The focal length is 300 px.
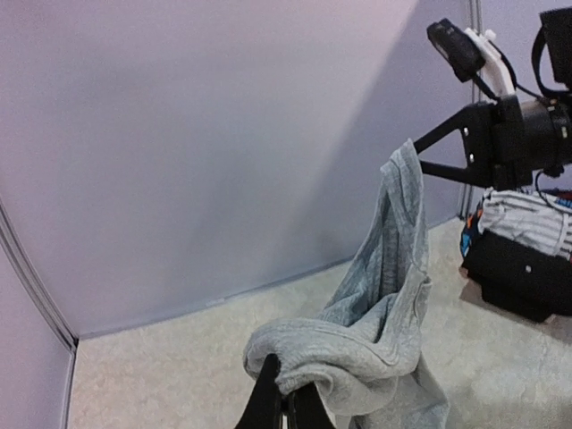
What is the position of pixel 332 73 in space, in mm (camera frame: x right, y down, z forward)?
(97, -275, 568)

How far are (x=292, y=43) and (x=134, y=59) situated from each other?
29.0cm

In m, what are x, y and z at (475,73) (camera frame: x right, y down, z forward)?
(0.156, -0.111, 0.198)

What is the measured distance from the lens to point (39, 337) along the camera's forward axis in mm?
460

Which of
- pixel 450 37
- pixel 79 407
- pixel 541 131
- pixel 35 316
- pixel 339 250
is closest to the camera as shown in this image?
pixel 541 131

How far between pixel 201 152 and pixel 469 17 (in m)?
0.80

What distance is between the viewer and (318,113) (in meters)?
0.59

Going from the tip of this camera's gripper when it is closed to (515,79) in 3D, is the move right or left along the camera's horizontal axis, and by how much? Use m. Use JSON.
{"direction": "right", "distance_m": 0.185}

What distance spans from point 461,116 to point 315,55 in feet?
1.37

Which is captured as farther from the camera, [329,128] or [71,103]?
[329,128]

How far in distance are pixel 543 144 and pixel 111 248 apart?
2.190ft

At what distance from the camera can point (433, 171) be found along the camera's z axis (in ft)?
0.74

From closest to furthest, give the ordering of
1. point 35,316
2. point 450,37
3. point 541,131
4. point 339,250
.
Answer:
point 541,131
point 450,37
point 35,316
point 339,250

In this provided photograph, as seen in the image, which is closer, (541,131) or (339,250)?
(541,131)

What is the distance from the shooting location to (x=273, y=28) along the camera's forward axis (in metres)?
0.49

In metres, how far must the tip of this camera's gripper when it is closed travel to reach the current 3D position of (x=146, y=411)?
0.50

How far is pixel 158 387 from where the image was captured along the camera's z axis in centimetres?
46.0

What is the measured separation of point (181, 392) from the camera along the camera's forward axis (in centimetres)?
45.0

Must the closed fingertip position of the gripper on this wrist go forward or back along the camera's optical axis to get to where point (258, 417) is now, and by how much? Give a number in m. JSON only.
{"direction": "back", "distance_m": 0.034}

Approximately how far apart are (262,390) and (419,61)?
0.76 meters

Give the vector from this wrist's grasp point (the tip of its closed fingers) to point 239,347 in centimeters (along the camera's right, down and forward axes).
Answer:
(-8.5, 21.2, 44.9)

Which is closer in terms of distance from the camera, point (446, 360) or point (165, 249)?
point (446, 360)

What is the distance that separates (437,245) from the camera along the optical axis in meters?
0.75

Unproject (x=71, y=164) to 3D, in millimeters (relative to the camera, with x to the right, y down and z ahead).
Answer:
(-384, -82, 456)

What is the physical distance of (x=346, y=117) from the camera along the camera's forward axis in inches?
24.24

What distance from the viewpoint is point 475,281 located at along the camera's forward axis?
1.811 ft

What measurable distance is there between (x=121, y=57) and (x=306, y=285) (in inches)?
23.74
